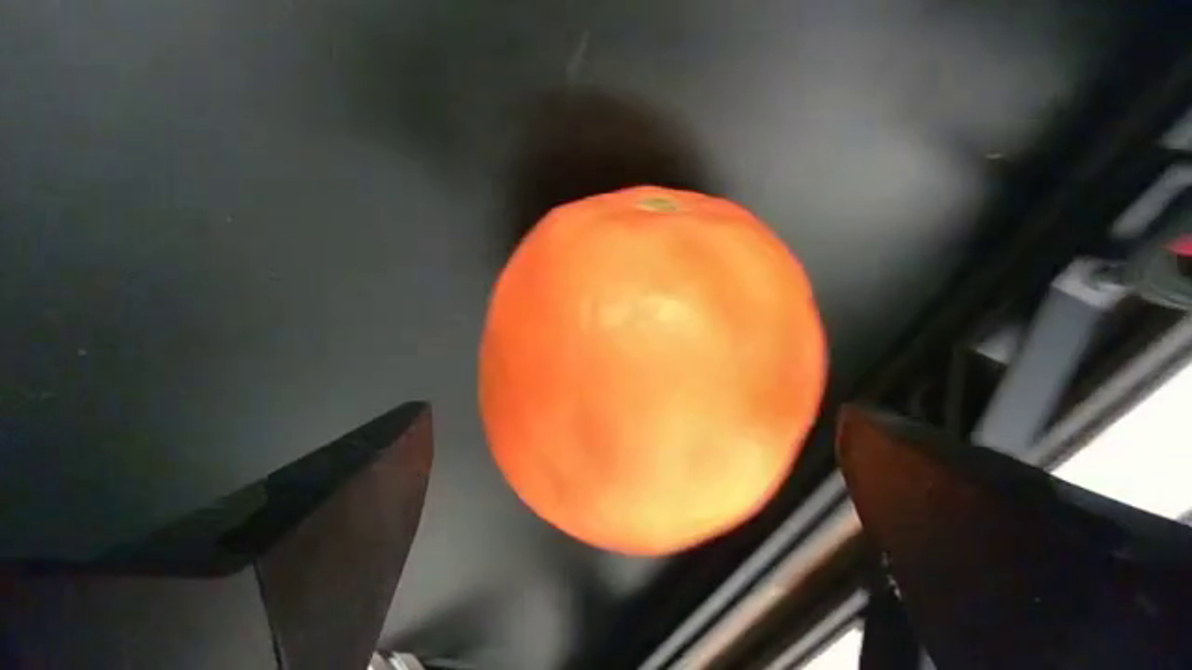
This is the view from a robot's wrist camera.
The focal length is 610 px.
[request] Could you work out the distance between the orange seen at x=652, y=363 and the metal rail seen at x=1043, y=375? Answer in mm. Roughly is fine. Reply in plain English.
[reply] About 134 mm, straight-line.
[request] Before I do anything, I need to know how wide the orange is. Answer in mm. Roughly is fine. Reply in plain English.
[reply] Just about 68 mm.
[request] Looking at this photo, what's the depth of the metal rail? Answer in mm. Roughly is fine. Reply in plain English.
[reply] The metal rail sits about 168 mm away.
